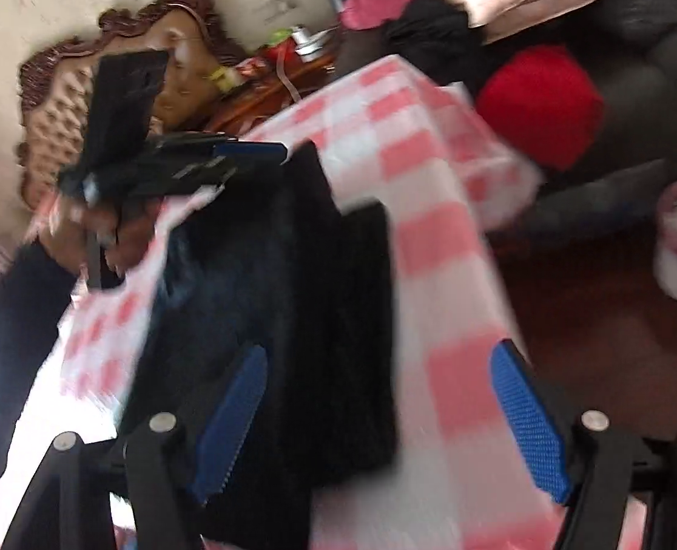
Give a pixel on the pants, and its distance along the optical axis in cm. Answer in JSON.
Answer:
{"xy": [272, 308], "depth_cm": 23.6}

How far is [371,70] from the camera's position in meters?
0.489

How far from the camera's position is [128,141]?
0.232m

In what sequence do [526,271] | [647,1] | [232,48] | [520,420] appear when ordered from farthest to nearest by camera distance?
[232,48]
[526,271]
[647,1]
[520,420]

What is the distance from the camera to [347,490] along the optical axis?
194mm

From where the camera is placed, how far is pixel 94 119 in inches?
7.85

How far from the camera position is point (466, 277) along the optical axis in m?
0.227

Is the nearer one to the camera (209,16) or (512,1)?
(512,1)

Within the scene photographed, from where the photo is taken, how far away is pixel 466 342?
8.04 inches

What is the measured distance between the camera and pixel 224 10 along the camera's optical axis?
1231mm

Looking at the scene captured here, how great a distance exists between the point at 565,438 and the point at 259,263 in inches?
9.62

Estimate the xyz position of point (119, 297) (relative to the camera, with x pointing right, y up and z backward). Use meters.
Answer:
(-0.370, -0.043, -0.551)

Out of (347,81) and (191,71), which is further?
(191,71)

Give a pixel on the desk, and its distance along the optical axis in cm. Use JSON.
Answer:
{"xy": [440, 240], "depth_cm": 25.5}

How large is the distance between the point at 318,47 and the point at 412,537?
1.308 metres

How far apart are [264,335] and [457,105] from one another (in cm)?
48.8

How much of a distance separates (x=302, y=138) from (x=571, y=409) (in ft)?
1.503

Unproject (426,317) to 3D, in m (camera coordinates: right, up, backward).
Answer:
(0.054, -0.027, -0.229)

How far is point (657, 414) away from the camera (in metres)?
0.530
